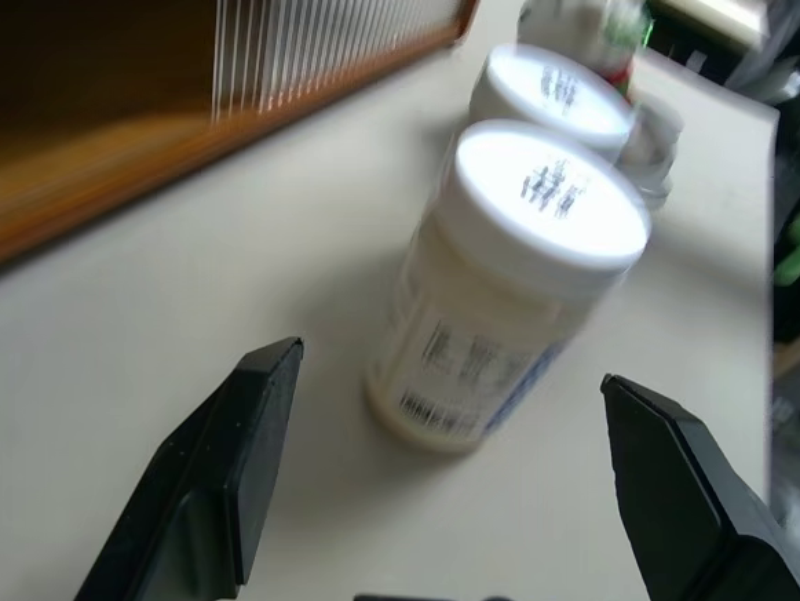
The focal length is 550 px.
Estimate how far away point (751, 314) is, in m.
0.298
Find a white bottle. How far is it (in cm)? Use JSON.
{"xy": [533, 226], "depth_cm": 13.0}
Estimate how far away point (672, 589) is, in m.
0.081
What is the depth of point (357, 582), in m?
0.142
